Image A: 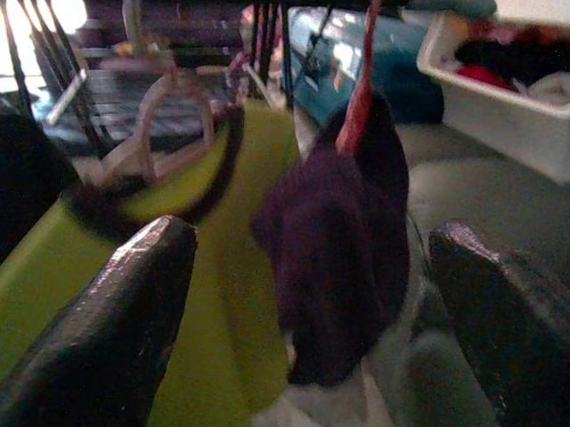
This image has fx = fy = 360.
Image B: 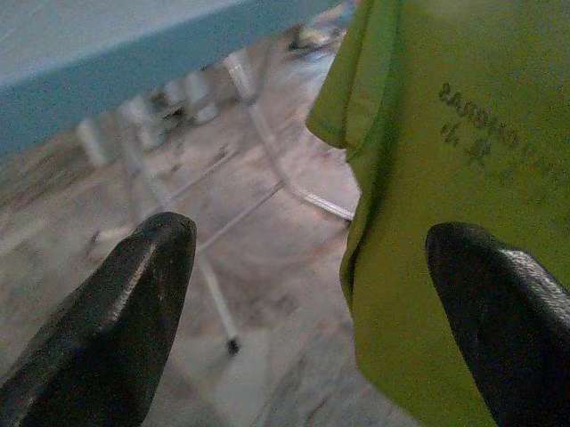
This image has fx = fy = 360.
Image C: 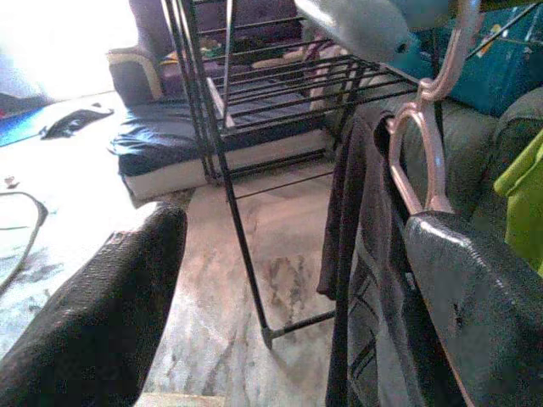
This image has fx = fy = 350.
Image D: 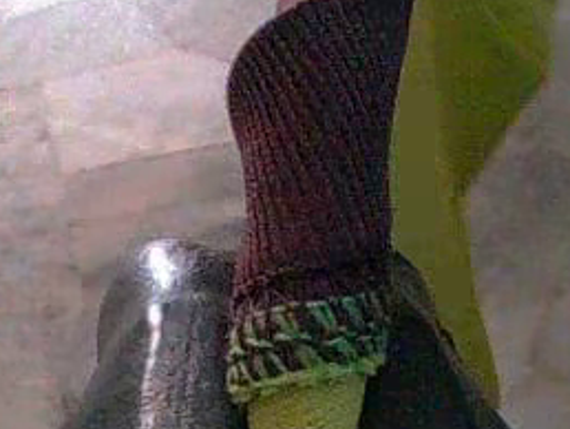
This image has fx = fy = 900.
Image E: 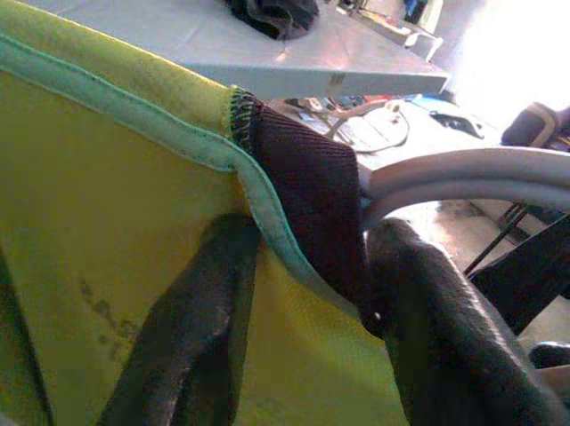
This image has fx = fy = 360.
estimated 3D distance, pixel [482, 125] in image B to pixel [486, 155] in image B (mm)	25
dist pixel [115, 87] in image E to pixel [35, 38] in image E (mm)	24
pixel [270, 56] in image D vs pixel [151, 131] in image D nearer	pixel [270, 56] in image D
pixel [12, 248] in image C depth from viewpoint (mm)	1226
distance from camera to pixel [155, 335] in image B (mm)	71
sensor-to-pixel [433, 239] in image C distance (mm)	83
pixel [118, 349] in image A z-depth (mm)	60
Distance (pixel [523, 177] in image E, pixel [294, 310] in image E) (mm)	64
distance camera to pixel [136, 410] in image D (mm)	62
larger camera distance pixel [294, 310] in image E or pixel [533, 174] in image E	pixel [294, 310] in image E
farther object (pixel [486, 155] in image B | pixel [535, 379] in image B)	pixel [486, 155] in image B
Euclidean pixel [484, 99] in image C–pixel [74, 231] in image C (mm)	1388
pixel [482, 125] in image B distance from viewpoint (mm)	296
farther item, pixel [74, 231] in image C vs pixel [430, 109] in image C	pixel [74, 231] in image C
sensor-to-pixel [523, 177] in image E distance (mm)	71
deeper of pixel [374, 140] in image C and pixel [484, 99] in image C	pixel [484, 99] in image C
